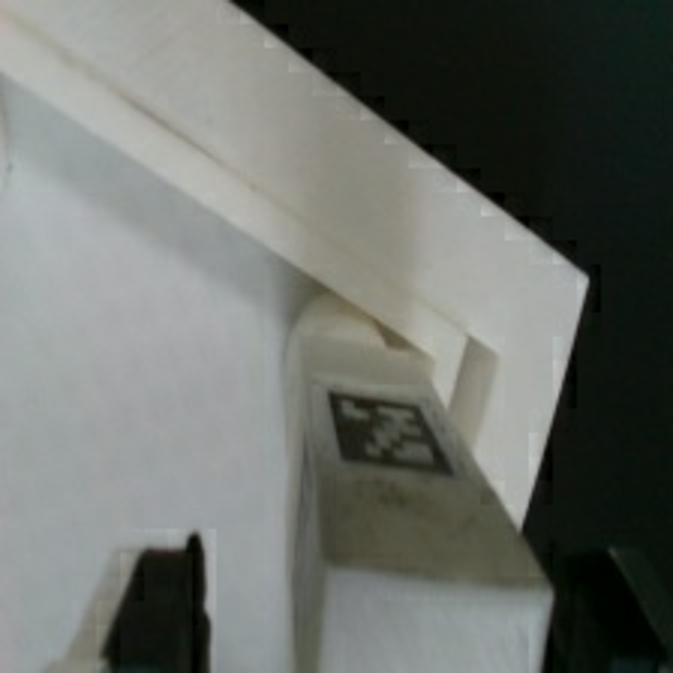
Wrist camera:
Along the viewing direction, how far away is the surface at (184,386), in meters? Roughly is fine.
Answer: 0.15 meters.
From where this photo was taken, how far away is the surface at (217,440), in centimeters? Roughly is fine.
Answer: 15 centimeters.
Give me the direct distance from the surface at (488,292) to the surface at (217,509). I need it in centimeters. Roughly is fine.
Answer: 9 centimeters.
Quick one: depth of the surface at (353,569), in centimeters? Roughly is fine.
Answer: 6 centimeters.
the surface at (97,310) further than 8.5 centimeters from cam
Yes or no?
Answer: Yes.
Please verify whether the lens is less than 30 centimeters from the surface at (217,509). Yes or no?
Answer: Yes.
